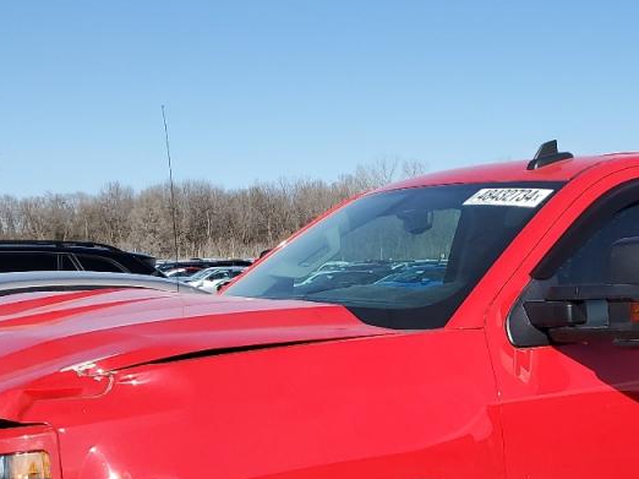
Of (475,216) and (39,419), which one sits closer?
(39,419)

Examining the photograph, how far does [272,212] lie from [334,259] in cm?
4720

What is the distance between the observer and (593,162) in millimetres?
3899

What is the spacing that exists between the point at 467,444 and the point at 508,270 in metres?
0.61

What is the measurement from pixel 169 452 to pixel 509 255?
1.30 m

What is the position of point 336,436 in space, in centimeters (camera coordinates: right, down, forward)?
(4, 52, 291)

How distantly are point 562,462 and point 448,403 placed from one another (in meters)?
0.44

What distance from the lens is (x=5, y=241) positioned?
38.4 feet

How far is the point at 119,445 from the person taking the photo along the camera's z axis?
270 cm

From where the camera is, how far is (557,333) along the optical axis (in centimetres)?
327

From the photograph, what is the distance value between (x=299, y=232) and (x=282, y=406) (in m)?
2.14

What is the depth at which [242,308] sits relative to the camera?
344 centimetres

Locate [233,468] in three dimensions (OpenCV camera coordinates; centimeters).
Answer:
(-21, 57, 277)

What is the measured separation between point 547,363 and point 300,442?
0.86 m

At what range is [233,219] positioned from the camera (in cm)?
4996

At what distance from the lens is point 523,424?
10.5 feet

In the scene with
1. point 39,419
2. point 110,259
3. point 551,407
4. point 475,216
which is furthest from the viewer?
point 110,259

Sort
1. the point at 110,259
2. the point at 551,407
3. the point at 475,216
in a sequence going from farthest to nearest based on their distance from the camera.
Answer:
the point at 110,259 → the point at 475,216 → the point at 551,407

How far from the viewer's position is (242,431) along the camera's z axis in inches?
111

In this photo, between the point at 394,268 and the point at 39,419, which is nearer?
the point at 39,419

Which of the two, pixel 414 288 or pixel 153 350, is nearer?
pixel 153 350

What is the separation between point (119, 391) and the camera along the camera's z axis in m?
2.77

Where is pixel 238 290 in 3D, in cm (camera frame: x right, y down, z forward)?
(-32, 21, 452)
